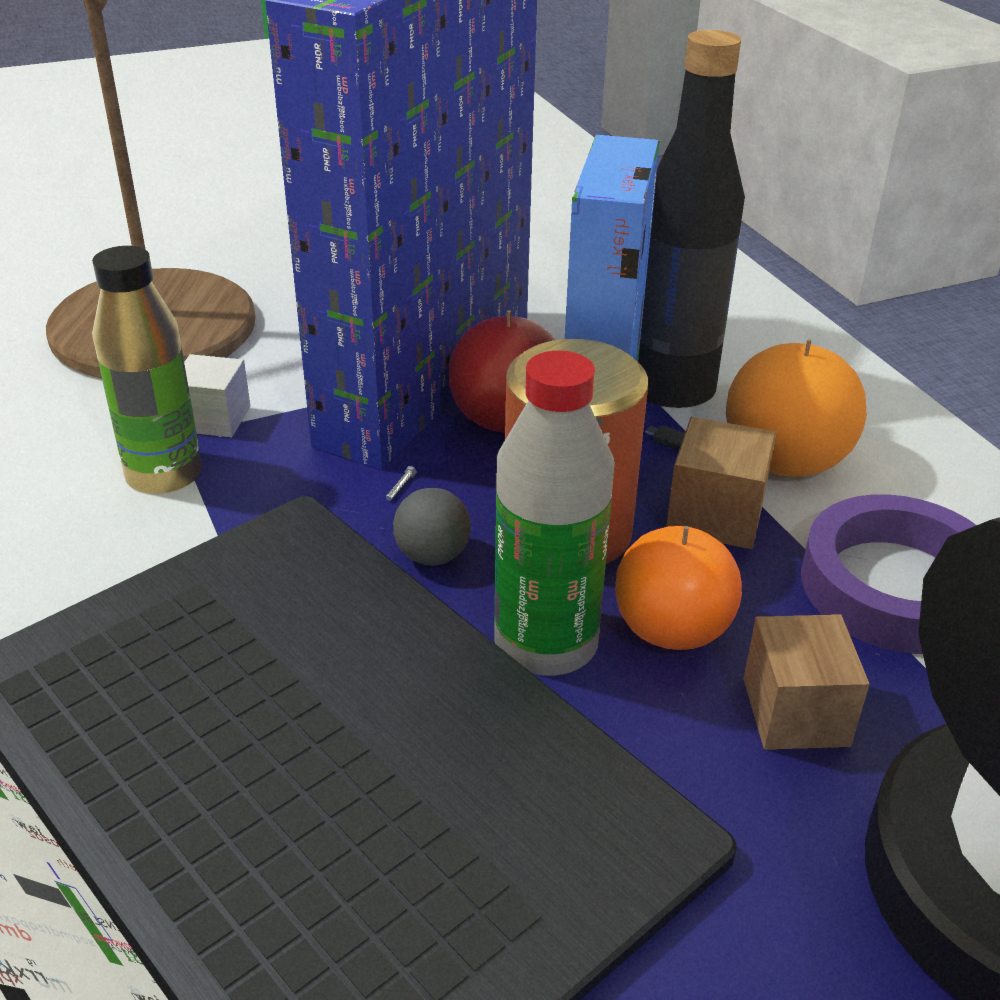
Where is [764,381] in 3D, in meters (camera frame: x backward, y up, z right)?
(-0.693, 0.069, 0.155)

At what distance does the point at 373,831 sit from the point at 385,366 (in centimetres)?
29.1

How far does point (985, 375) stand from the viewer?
2.09 metres

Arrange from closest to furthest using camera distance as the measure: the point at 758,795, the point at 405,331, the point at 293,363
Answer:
the point at 758,795 → the point at 405,331 → the point at 293,363

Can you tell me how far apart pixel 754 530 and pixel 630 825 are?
21.7cm

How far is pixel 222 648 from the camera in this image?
0.59m

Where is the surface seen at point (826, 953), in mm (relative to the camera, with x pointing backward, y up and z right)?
(-477, -182, 131)

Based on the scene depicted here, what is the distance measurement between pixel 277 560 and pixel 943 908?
1.210 ft

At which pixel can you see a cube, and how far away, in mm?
[721, 480], 652 mm

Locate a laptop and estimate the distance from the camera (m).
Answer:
(315,793), 0.520 m

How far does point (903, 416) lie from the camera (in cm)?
78.7

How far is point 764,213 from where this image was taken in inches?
98.06

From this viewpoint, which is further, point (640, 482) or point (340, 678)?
point (640, 482)

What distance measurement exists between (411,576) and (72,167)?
675 mm

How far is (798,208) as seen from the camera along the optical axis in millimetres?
2378

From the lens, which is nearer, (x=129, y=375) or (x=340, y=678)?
(x=340, y=678)

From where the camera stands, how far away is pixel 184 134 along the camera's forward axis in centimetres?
116.6

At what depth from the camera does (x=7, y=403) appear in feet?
2.58

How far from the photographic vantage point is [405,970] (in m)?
0.46
